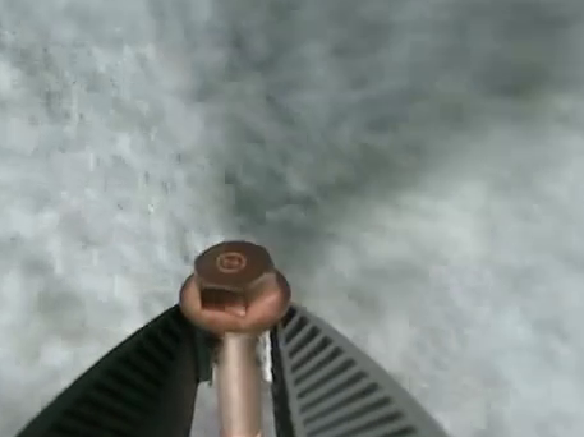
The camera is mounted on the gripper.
The distance from the camera to the point at (x=95, y=283) is fourteen centimetres.
Seen from the camera, of the point at (x=113, y=312) and the point at (x=237, y=363) the further one is the point at (x=113, y=312).
From the lens, the point at (x=72, y=203) is about thirteen centimetres away.
The real-world distance between the point at (x=86, y=166) and the point at (x=237, y=363) is approximately five centimetres.
